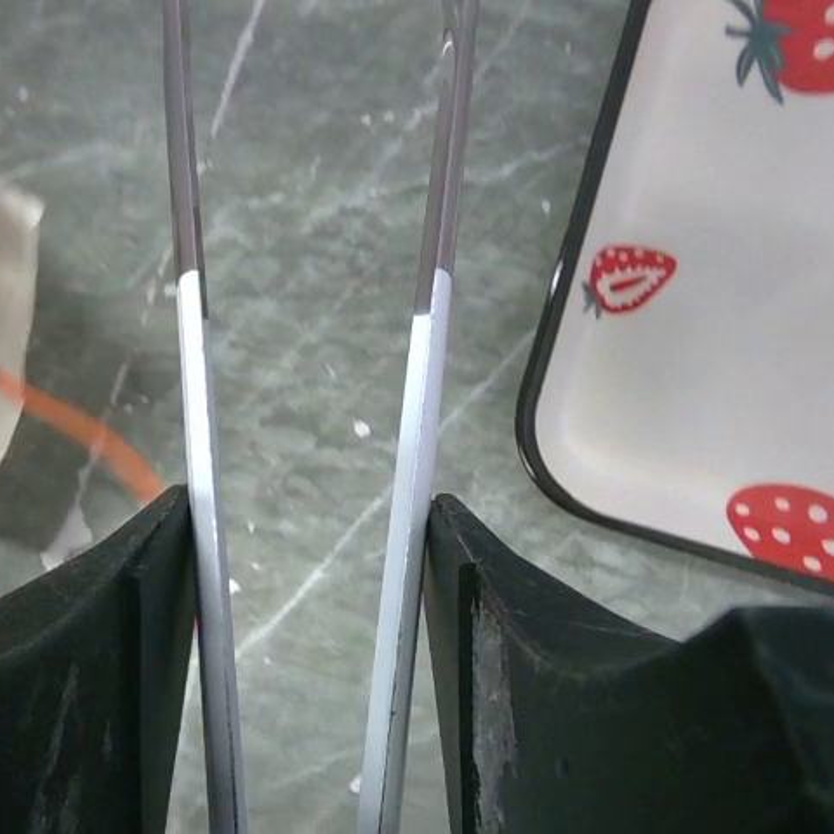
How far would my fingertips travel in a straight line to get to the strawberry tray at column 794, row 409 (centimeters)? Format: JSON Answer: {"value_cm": 26.5}
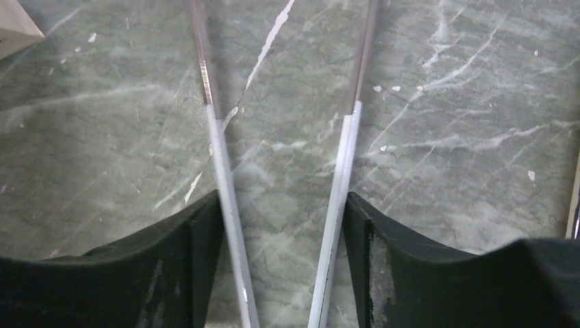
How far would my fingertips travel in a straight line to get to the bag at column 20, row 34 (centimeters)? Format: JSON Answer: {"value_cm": 17.9}
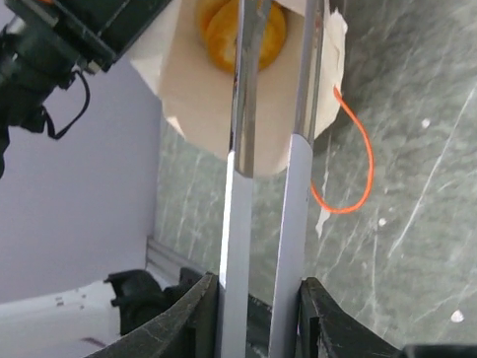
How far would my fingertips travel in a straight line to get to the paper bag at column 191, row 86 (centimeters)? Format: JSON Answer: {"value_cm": 32.9}
